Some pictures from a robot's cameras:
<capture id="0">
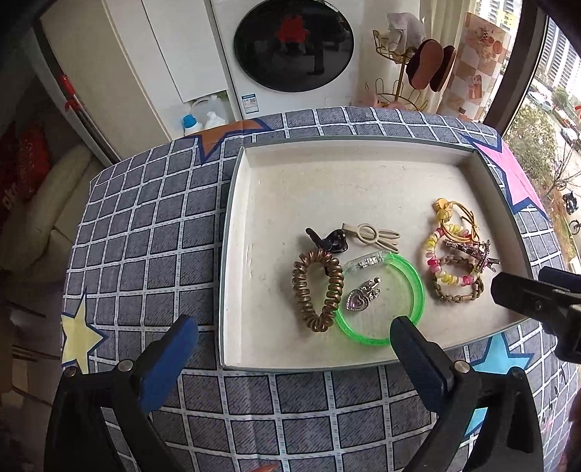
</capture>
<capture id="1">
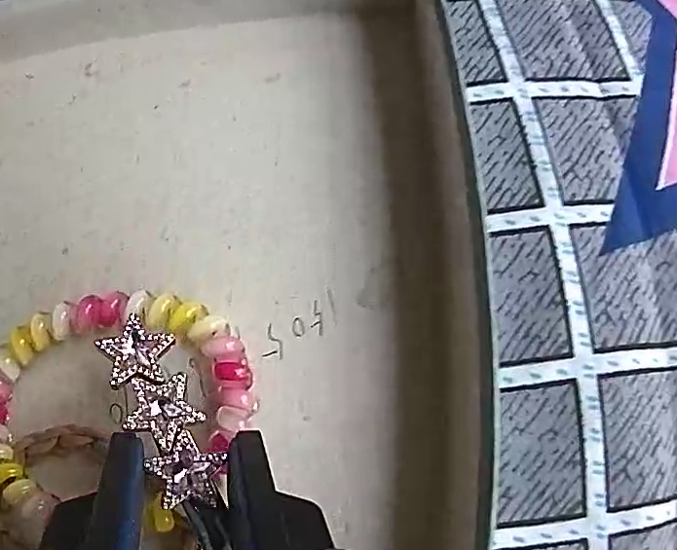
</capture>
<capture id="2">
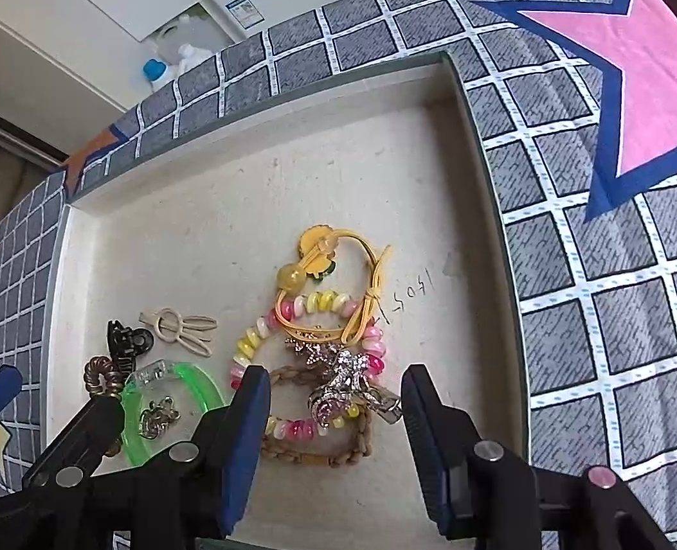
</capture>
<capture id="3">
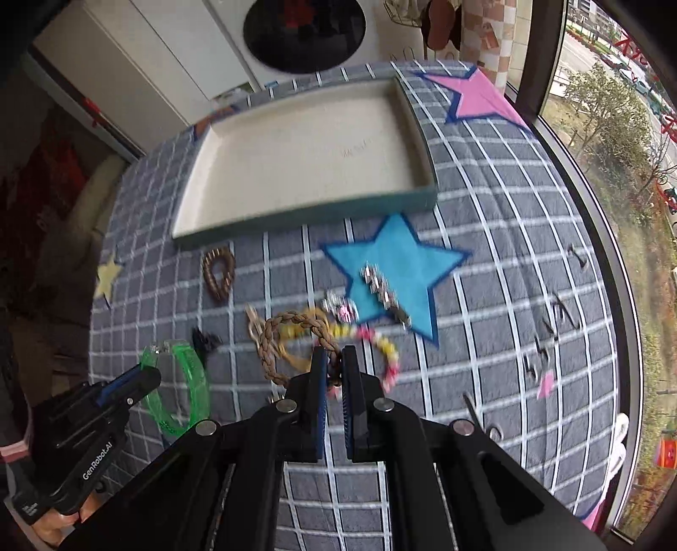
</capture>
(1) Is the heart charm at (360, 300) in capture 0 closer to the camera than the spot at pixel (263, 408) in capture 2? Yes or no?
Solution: no
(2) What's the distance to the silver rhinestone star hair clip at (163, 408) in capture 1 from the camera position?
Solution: approx. 13.0 centimeters
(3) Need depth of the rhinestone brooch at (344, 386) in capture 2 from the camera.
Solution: approx. 14.5 centimeters
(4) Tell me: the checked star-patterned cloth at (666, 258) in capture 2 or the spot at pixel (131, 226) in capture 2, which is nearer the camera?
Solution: the checked star-patterned cloth at (666, 258) in capture 2
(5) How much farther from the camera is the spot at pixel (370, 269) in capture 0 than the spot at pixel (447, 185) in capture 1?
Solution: 4.1 centimeters
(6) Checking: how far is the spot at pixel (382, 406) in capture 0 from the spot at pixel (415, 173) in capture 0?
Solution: approx. 23.7 centimeters
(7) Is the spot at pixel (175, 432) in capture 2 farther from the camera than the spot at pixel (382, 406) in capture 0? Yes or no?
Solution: yes
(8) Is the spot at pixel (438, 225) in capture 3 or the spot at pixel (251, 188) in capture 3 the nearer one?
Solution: the spot at pixel (438, 225) in capture 3
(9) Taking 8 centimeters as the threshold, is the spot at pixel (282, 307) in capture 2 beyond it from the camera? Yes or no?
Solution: yes
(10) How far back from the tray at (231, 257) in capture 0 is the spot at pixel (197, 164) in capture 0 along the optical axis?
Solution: approx. 9.0 centimeters
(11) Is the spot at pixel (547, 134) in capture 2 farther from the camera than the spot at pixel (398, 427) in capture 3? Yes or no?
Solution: yes
